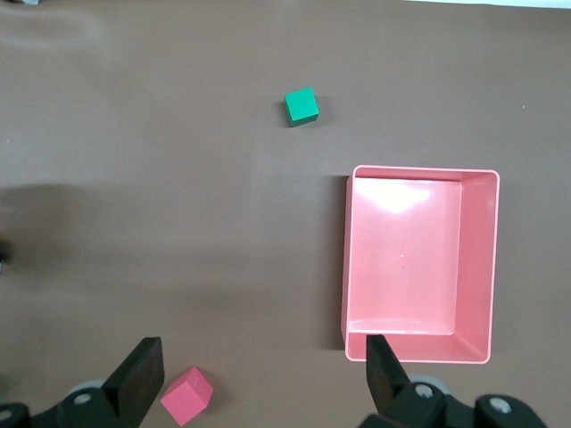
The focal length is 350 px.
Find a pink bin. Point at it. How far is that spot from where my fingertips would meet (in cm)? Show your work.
Where the fingertips would meet: at (264, 341), depth ≈ 16.4 cm
Pink bin: at (421, 225), depth ≈ 65.8 cm
Ahead = object depth − fingertip depth = 65.8 − 16.4 = 49.4 cm
Right of the fingertips ≈ 26.7 cm
Down from the fingertips ≈ -4.1 cm
Straight-line distance = √(ahead² + right² + down²) = √(49.4² + 26.7² + (-4.1)²) = 56.3 cm
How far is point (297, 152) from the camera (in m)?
0.65
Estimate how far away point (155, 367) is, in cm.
14.1
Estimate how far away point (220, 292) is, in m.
0.66
